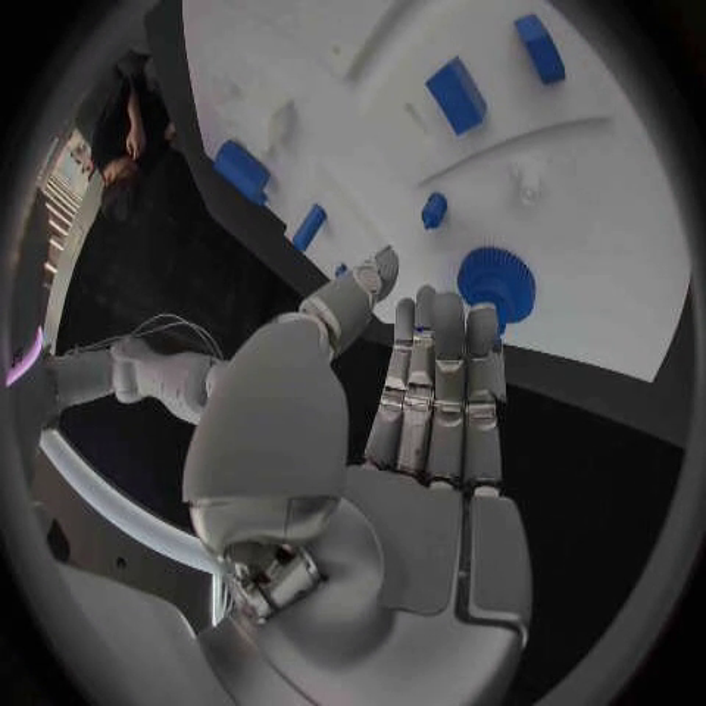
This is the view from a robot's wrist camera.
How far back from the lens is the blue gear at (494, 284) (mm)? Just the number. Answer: 119
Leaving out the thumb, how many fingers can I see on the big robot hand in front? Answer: There are four fingers visible besides the thumb.
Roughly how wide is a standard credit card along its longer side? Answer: About 8.6 cm
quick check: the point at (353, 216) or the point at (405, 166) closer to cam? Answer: point at (405, 166)
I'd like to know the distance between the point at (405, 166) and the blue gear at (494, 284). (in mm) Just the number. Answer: 87
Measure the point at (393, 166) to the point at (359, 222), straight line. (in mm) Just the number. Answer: 70
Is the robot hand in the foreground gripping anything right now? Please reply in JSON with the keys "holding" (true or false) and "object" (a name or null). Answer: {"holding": false, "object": null}
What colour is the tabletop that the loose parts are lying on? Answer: The tabletop is white.
